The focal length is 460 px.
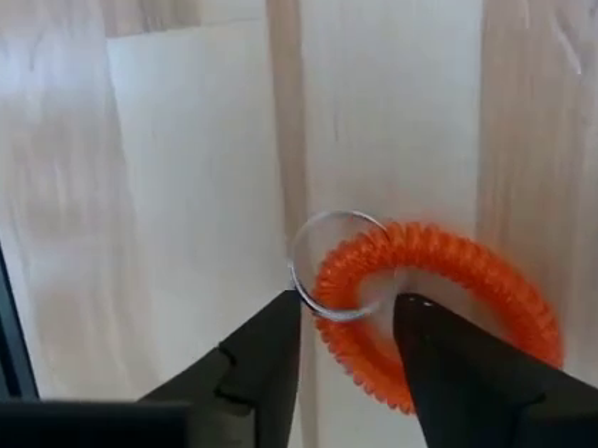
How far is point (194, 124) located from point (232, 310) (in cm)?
3.9

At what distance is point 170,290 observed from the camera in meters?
0.10

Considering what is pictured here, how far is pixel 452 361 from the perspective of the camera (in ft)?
0.24

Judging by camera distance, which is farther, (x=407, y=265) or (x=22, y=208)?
(x=22, y=208)

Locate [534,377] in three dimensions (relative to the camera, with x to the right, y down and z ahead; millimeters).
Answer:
(33, 21, 62)

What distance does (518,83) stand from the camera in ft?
0.24

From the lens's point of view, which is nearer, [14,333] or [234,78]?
[234,78]

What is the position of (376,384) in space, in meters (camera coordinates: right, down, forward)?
(0.016, 0.032, 0.092)

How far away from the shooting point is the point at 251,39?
83 mm

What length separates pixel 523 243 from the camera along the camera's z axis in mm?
77

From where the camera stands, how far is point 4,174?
103 mm

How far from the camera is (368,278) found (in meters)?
0.09

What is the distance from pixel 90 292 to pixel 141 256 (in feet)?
0.06

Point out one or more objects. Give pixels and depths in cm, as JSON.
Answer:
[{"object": "orange coil", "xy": [476, 268], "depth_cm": 7.7}]

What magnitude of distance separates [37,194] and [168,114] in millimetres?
36

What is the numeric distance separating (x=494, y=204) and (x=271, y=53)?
4.7 centimetres

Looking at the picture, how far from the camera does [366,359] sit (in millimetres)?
91

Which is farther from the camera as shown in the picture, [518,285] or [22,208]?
[22,208]
